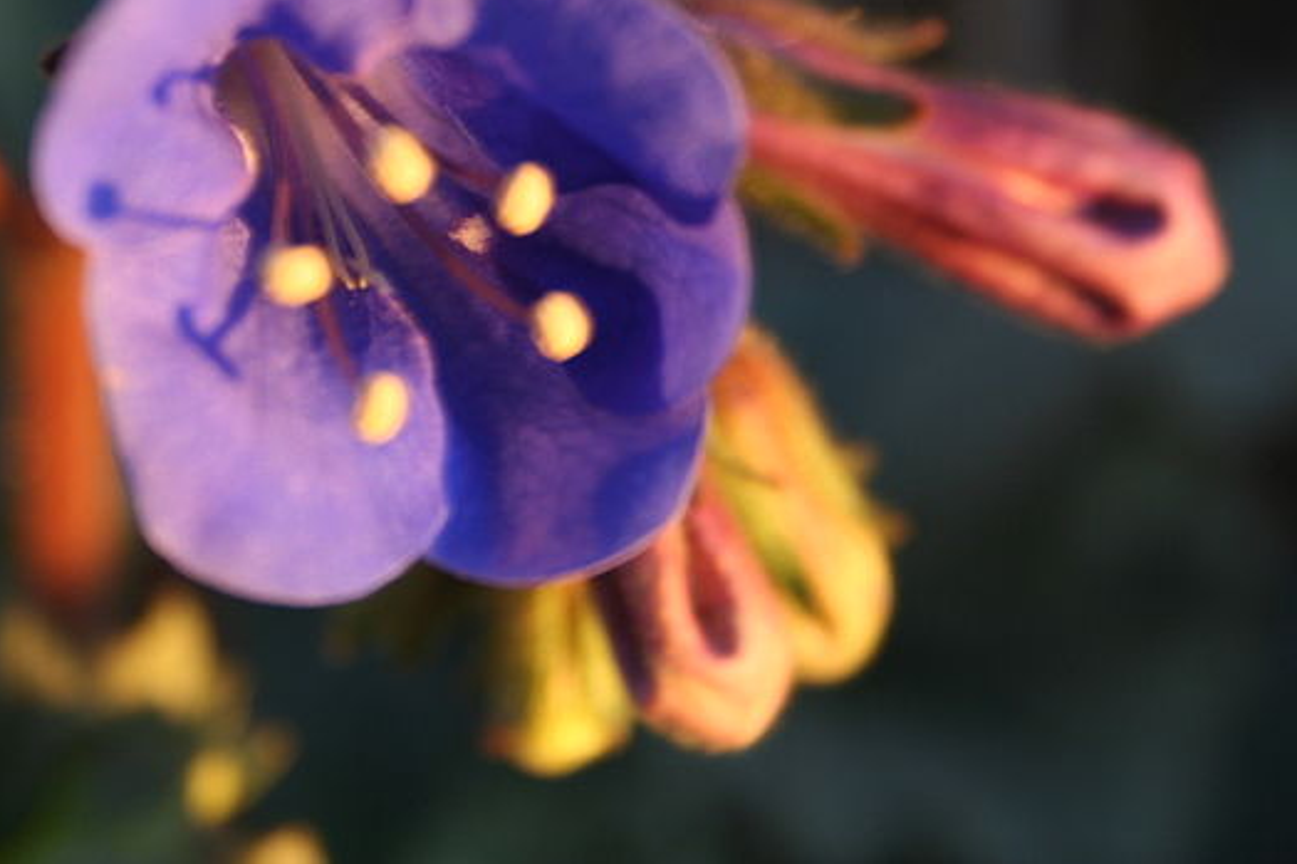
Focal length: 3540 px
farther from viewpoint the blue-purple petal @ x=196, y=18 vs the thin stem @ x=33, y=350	thin stem
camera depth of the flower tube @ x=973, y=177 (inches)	3
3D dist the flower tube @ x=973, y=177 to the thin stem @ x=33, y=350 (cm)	3
